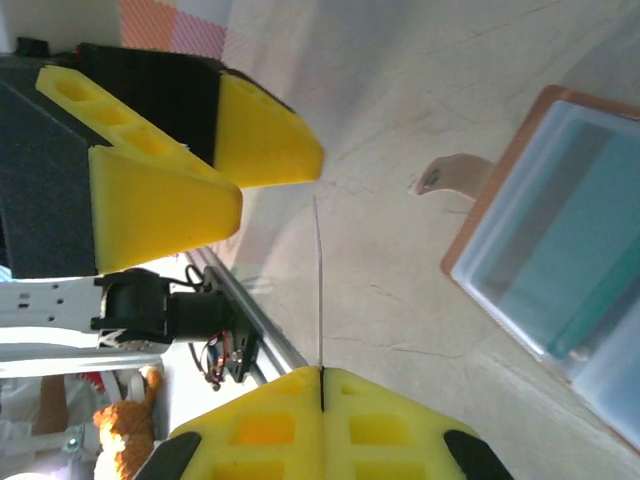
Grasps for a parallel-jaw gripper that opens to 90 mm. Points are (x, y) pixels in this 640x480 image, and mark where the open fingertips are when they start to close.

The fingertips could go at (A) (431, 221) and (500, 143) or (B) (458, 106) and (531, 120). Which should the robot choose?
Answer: A

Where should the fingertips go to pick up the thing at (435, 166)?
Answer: [[433, 202], [483, 148]]

